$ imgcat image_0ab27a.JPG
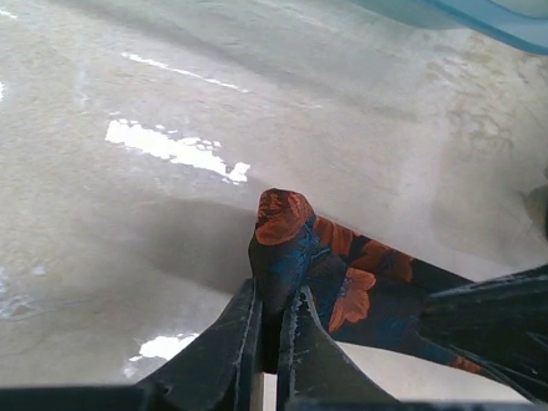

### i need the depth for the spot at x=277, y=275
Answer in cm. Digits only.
12.6

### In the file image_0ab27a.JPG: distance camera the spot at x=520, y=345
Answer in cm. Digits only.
15.3

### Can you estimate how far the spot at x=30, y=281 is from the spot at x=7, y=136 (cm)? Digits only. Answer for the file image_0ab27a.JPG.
4.8

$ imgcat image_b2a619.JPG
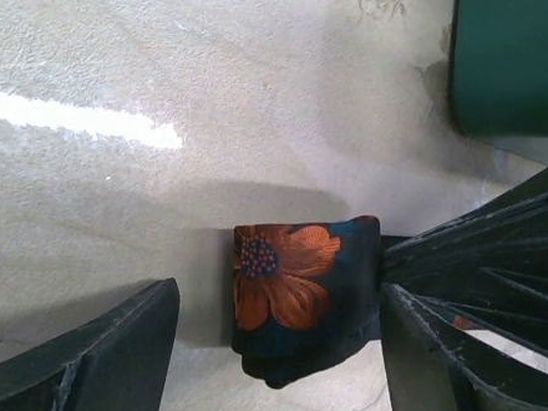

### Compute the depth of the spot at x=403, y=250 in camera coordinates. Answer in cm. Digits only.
17.5

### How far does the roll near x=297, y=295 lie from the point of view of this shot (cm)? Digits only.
14.1

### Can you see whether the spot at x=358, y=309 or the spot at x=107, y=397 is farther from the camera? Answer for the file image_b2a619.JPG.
spot at x=358, y=309

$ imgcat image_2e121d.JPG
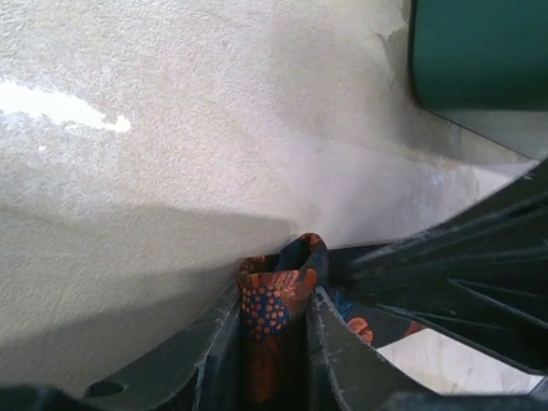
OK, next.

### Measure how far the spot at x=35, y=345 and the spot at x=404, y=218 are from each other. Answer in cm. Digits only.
18.6

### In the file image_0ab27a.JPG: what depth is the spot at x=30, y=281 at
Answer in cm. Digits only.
16.5

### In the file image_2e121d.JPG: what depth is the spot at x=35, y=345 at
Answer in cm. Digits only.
11.7

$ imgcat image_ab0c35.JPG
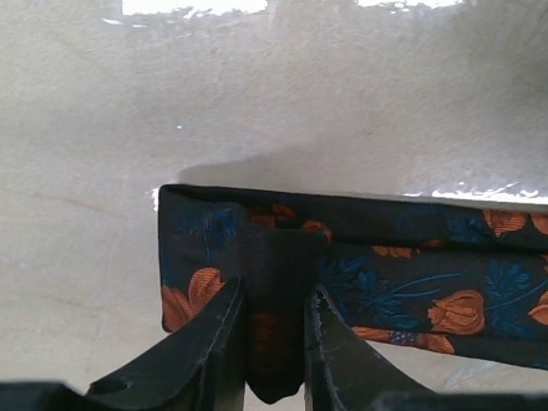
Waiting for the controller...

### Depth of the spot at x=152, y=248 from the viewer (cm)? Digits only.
19.2

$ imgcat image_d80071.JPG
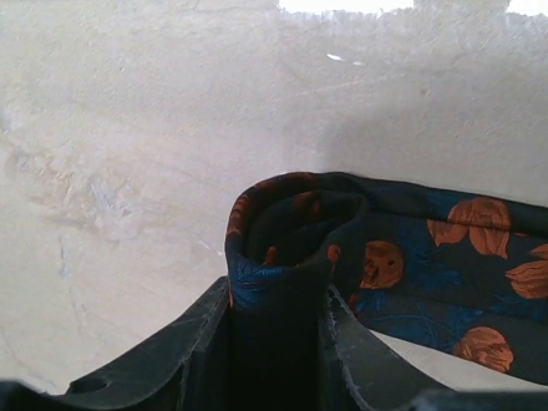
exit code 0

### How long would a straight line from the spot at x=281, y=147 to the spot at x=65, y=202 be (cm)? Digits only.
13.0

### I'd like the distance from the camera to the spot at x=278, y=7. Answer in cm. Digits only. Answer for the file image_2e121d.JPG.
17.1

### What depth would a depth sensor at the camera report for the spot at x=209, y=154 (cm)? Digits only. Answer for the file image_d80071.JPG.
22.2

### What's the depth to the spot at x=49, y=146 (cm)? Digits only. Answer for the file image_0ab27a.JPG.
16.6

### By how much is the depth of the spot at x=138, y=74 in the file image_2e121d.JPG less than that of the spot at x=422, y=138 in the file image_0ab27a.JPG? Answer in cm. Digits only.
10.4

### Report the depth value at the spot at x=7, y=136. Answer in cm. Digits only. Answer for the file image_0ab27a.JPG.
16.1

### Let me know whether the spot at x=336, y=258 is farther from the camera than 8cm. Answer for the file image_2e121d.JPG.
Yes

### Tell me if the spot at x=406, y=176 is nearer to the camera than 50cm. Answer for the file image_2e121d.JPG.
Yes

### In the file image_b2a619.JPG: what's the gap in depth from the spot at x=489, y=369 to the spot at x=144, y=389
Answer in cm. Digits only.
3.9

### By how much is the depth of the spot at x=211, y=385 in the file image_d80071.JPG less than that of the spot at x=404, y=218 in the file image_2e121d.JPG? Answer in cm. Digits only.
15.5

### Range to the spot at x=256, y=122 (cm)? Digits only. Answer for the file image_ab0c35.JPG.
17.2

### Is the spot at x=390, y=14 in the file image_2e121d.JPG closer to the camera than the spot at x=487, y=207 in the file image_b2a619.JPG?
No

